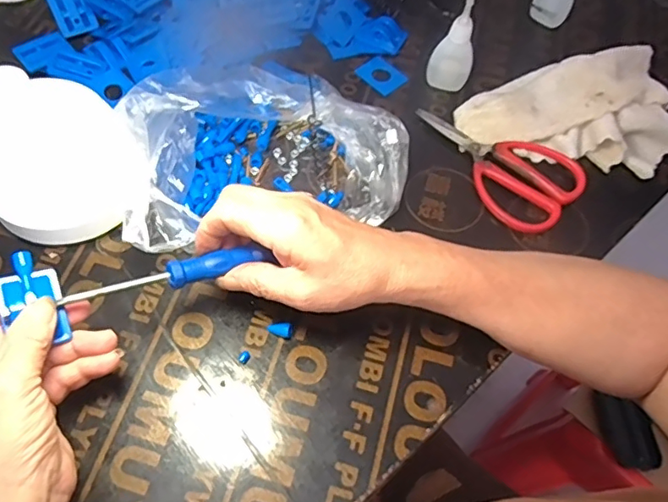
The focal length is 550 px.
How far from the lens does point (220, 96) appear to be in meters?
0.451

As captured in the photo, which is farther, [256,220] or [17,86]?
[17,86]

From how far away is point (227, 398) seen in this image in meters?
0.349

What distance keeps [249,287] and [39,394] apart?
134mm

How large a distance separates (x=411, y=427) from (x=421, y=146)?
0.238 meters

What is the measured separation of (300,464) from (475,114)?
0.320 metres

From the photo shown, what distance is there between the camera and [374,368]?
37.0 cm

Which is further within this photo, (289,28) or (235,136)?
(289,28)

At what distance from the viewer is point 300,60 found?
0.528 m

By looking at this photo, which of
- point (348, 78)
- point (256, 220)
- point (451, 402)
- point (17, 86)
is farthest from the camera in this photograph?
point (348, 78)

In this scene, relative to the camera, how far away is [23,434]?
24.9 centimetres

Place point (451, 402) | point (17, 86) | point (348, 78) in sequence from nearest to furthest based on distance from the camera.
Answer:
point (451, 402), point (17, 86), point (348, 78)

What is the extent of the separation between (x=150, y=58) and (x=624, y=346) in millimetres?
445

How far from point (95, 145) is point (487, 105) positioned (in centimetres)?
32.4

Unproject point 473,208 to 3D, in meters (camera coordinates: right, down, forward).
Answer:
(0.112, -0.033, 0.452)

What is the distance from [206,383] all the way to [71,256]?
145mm

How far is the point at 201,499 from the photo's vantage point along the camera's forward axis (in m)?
0.316

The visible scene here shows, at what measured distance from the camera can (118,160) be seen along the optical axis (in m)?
0.431

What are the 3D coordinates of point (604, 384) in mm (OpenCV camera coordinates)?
(177, 88, 365)

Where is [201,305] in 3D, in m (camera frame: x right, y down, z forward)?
(-0.095, 0.039, 0.385)

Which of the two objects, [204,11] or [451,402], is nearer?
[451,402]

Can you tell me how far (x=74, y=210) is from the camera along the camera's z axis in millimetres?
406

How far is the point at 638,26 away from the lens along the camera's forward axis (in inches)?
22.84
